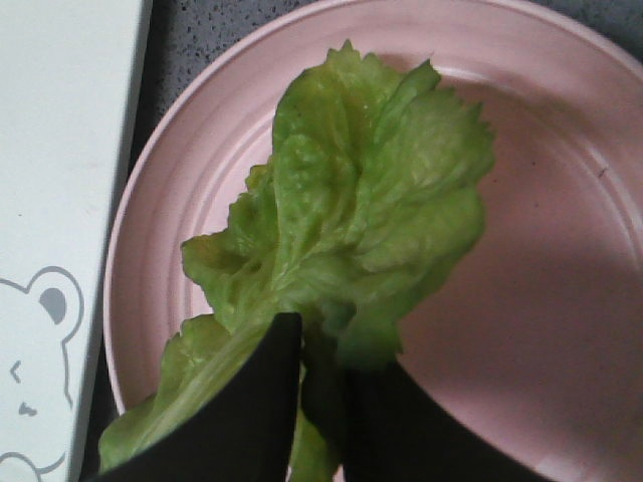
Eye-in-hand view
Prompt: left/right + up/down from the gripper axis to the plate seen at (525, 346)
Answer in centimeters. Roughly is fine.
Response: 6 centimeters right, 2 centimeters down

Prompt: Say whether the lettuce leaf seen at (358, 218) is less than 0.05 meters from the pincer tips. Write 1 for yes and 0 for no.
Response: 1

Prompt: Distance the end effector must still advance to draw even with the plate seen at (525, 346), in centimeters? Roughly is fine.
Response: ~3 centimeters

